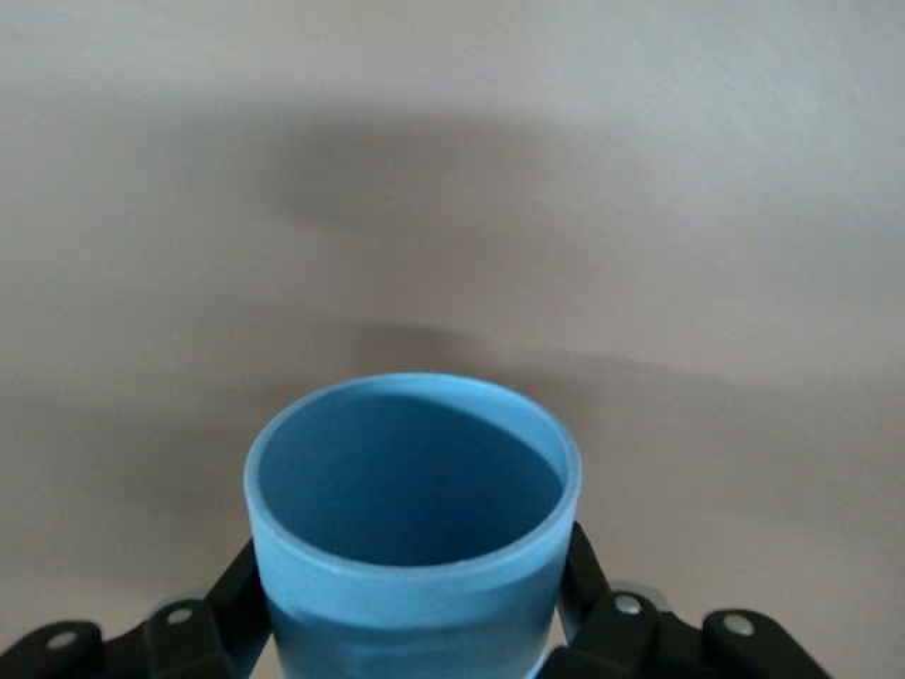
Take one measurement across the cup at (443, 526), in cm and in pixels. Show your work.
Actual span ≈ 6.6 cm
Endpoints: (252, 526), (570, 526)
Apparent span = 570 - 252 = 318 px
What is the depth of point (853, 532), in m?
0.216
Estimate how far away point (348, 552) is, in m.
0.166
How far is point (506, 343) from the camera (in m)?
0.207
